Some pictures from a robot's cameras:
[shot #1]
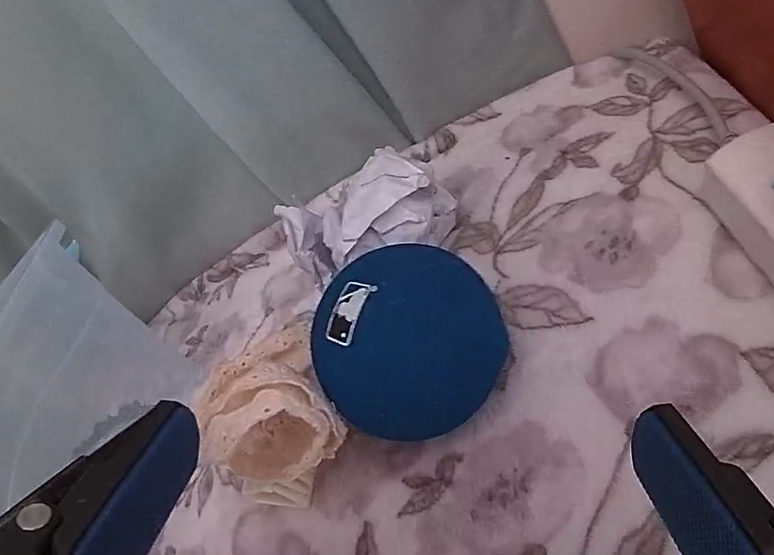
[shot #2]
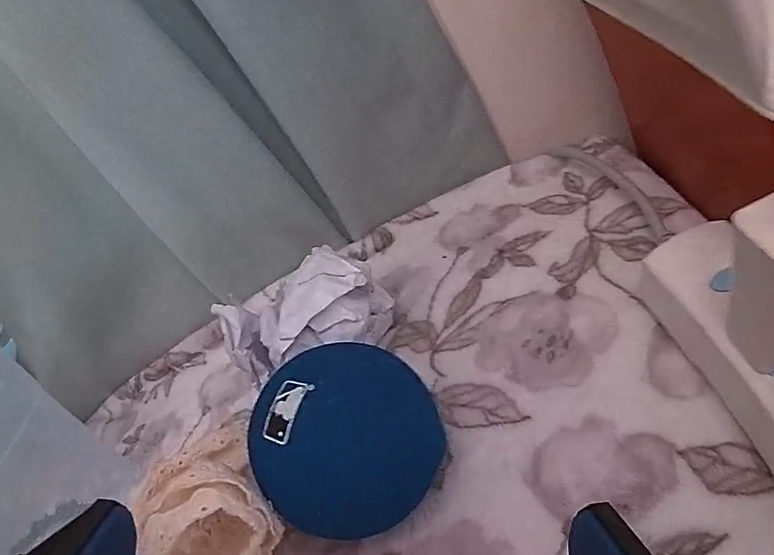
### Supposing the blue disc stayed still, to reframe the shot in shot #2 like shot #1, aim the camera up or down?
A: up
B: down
B

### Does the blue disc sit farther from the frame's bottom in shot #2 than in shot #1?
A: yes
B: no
B

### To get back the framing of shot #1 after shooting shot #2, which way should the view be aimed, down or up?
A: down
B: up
A

